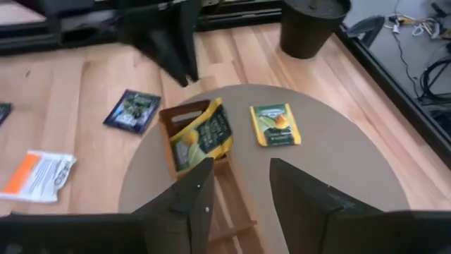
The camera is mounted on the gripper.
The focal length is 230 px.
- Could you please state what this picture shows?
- The picture shows a gripper's view of a table on which colourful packets lie in and around a narrow brown box with compartments.
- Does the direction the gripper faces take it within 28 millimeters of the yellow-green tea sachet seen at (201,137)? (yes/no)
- No
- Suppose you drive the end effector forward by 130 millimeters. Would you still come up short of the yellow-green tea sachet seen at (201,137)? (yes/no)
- Yes
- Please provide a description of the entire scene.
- A wooden surface with a round grey area holds a narrow brown compartmented box and several small packets, one of which rests in the box. Dark gripper parts are visible at the bottom of the view, and another dark mechanical shape appears at the upper left. A dark round container and some cables can be seen towards the upper right.
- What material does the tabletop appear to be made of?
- The tabletop appears to be made of light-coloured wood.
